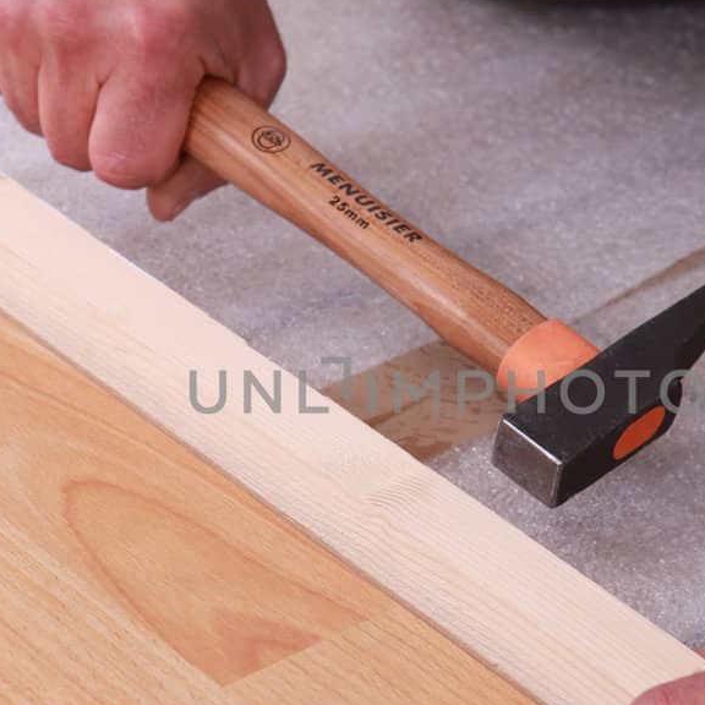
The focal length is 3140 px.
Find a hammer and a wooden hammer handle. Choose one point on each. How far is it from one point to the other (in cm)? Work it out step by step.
Hammer: pixel (475, 307), depth: about 107.8 cm
Wooden hammer handle: pixel (354, 225), depth: about 110.6 cm
Difference across the image: about 5.2 cm
Depth difference = 110.6 - 107.8 = 2.8 cm
Distance = sqrt(difference across the image^2 + depth difference^2) = sqrt(5.2^2 + 2.8^2) = 5.9 cm
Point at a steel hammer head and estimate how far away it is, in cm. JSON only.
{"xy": [608, 402], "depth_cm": 103.2}
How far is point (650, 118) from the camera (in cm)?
135.4
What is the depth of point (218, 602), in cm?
99.1
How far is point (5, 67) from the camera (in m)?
1.169
